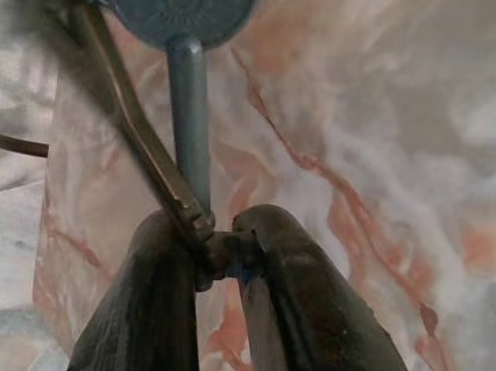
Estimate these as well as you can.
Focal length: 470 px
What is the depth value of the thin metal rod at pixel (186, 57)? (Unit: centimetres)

The thin metal rod at pixel (186, 57) sits about 8.5 centimetres away.

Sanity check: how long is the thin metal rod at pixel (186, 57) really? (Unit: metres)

About 0.030 metres, I think.

